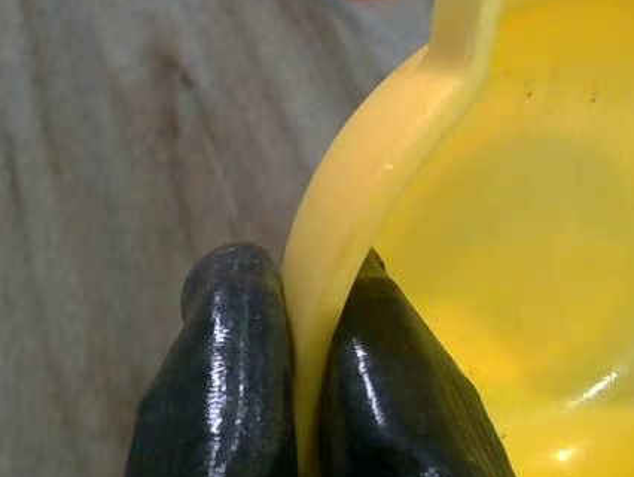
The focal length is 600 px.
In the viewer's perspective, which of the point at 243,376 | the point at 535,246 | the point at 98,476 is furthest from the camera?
the point at 535,246

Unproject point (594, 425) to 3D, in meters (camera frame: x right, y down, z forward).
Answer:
(0.069, 0.046, 0.154)

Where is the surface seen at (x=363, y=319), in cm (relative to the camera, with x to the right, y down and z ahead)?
(0.5, 0.9, 6.8)

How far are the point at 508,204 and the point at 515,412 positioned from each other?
5.2 cm

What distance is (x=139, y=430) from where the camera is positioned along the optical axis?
0.208 ft

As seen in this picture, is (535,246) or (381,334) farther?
(535,246)

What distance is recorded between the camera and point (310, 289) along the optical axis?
70 millimetres

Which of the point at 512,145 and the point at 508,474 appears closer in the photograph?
the point at 508,474

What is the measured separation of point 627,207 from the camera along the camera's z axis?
14.1cm

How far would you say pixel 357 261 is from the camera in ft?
0.222

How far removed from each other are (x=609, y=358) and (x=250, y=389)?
12.1cm

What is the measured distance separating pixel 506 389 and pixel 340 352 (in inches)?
3.54

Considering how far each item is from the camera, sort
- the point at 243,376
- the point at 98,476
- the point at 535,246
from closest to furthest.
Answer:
the point at 243,376, the point at 98,476, the point at 535,246

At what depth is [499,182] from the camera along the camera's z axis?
12.3 centimetres

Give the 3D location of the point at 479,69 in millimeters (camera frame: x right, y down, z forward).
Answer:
(17, -18, 65)

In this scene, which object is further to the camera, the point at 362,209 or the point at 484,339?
the point at 484,339

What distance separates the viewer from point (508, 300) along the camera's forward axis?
0.134 m

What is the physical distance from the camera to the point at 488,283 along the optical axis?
0.427 ft

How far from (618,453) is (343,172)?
0.123m

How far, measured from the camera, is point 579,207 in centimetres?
13.6

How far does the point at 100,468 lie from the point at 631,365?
127 millimetres

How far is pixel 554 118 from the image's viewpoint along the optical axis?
12.5cm
